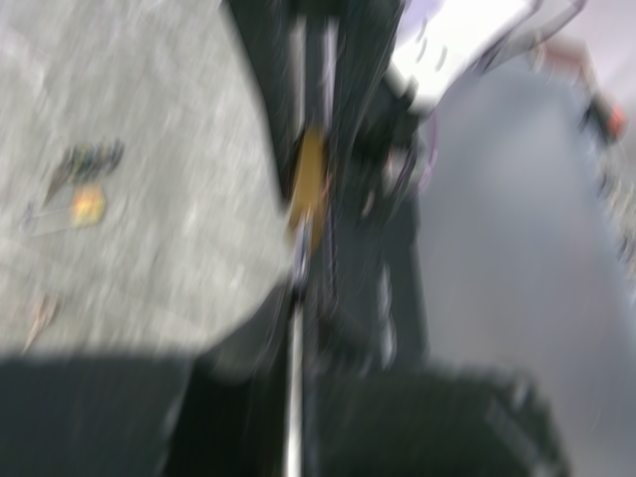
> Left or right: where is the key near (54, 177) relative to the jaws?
left
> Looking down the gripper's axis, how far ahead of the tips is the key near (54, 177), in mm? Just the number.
235
